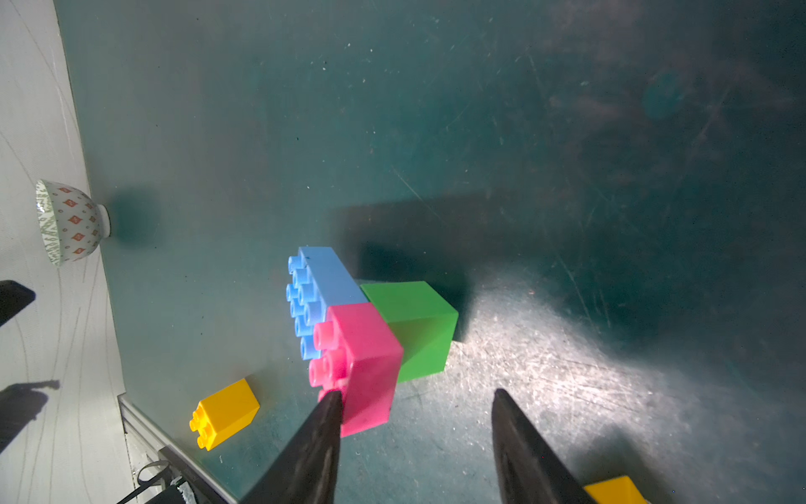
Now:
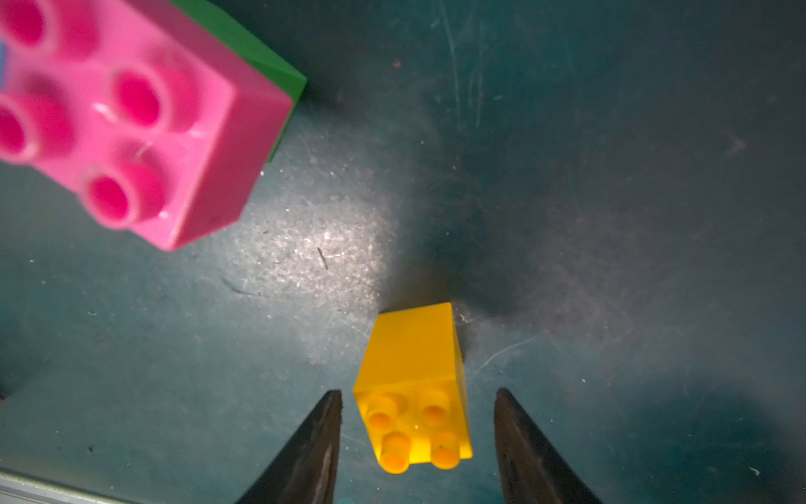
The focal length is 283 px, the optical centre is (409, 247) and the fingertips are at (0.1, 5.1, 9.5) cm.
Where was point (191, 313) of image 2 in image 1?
[412, 461]
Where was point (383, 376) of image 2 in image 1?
out of view
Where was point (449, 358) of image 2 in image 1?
out of view
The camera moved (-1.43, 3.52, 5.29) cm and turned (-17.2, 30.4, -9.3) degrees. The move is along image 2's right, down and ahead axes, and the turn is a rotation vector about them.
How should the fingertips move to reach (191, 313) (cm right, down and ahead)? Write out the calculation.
In image 1: (412, 461)
Lens distortion: small, but non-square pixels can throw off triangulation
Depth ≈ 13.0 cm
Right of the camera ≈ -10.1 cm
Down from the camera ≈ 2.8 cm
From the fingertips = (right, down, depth) − fingertips = (-10.1, 2.8, 13.0) − (0.1, 5.1, 9.5) = (-10.2, -2.3, 3.5) cm
If I closed now, would that point be between the fingertips? no
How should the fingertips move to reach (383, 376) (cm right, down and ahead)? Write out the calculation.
In image 1: out of view, so can't triangulate
Depth ≈ 8.4 cm
Right of the camera ≈ -0.8 cm
Down from the camera ≈ 3.6 cm
From the fingertips = (right, down, depth) − fingertips = (-0.8, 3.6, 8.4) − (0.1, 5.1, 9.5) = (-0.9, -1.5, -1.1) cm
If I closed now, would that point be between the fingertips? no
